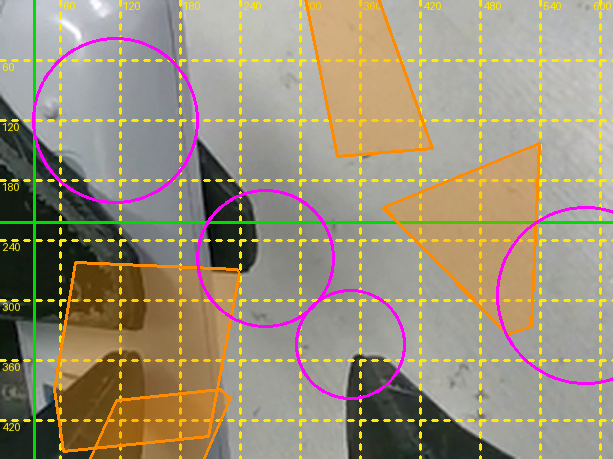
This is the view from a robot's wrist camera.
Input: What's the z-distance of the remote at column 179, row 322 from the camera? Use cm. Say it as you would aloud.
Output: Fifteen centimetres
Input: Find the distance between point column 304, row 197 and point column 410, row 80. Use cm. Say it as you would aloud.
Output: Seven centimetres
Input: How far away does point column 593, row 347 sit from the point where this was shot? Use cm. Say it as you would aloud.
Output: Thirty-one centimetres
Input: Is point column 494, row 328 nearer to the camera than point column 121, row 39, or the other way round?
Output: Point column 121, row 39
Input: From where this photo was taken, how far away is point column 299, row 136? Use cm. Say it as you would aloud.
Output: Thirty-nine centimetres
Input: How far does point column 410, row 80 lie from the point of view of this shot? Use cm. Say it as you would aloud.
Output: Thirty-seven centimetres
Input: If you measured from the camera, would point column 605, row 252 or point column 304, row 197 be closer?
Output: Point column 605, row 252
